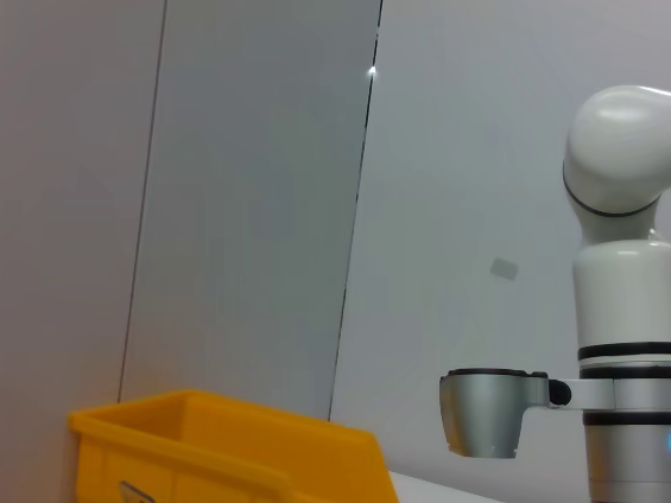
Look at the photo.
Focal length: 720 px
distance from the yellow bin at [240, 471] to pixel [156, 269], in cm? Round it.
20 centimeters
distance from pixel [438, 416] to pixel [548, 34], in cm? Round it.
48 centimeters
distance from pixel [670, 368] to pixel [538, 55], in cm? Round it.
51 centimeters
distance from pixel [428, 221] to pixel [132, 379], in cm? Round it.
45 centimeters
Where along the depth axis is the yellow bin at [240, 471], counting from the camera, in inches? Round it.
18 inches
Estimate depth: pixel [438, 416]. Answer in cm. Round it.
89 centimeters
